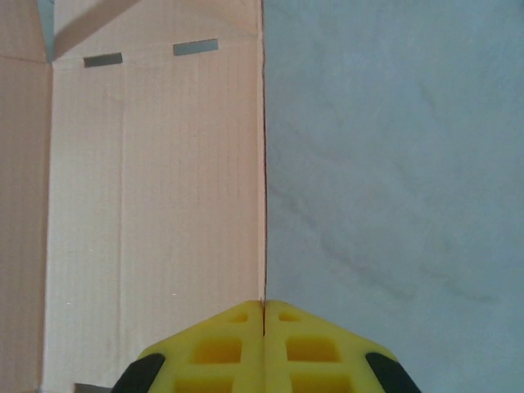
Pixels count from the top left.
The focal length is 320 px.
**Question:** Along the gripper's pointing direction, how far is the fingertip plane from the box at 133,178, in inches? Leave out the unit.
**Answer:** 2.3

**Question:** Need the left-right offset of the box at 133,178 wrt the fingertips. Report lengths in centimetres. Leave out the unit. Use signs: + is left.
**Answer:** 5.4

